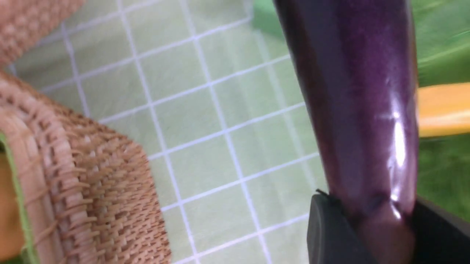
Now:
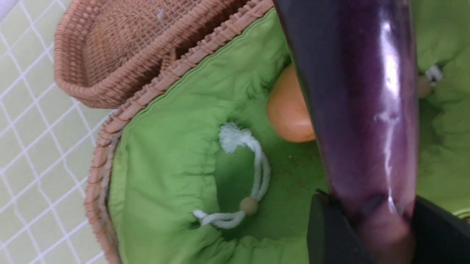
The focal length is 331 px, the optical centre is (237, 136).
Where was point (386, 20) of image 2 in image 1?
moved
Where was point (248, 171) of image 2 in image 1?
out of view
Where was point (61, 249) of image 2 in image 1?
out of view
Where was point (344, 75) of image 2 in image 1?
on the gripper
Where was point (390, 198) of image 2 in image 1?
moved
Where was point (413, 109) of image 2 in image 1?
moved
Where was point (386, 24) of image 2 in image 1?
moved
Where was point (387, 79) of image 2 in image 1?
moved
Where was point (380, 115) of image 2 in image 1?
moved
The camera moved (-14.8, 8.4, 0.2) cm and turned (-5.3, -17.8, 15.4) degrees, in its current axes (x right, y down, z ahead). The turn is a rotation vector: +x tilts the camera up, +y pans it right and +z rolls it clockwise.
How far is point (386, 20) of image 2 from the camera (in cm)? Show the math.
Same point in image 1: it moved, so can't triangulate
Estimated depth: about 8.2 cm
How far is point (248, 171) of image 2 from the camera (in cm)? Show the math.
Same point in image 1: out of view, so can't triangulate
Estimated depth: about 26.9 cm
